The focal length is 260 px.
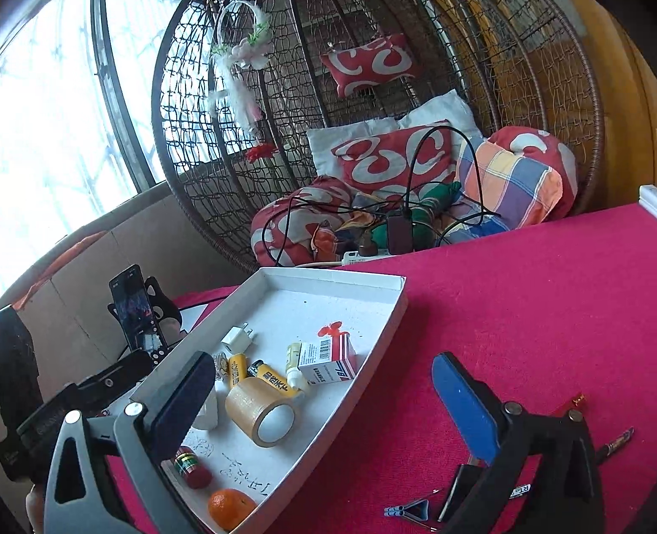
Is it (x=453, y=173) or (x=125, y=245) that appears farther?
(x=453, y=173)

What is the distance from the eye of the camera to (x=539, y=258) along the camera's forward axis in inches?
9.99

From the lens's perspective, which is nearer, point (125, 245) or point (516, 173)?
point (516, 173)

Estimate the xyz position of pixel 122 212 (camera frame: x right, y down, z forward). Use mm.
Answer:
(-515, -142, 489)

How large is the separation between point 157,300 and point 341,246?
34.3 centimetres

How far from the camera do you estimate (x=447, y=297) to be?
0.906 ft

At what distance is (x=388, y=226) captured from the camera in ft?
1.31

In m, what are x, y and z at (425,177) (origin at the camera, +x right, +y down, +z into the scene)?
(0.273, -0.253, 0.665)

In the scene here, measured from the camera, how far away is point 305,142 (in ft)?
2.74

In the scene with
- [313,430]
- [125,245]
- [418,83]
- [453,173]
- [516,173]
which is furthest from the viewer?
[418,83]

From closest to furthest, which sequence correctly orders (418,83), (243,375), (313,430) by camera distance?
1. (313,430)
2. (243,375)
3. (418,83)

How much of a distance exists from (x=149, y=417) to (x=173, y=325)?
37.1cm

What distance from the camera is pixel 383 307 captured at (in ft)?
0.99

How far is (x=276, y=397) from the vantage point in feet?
0.62

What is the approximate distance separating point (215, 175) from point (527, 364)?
70.6 centimetres

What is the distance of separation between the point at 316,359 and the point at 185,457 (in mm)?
165

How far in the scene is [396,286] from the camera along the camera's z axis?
0.28 m

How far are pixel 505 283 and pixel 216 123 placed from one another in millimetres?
752

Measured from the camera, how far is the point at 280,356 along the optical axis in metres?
0.29

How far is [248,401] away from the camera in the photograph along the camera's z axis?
186mm

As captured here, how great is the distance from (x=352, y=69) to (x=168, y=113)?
0.59 meters

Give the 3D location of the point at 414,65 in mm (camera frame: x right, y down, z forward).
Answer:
(291, -681, 641)

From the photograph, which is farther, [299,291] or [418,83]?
[418,83]
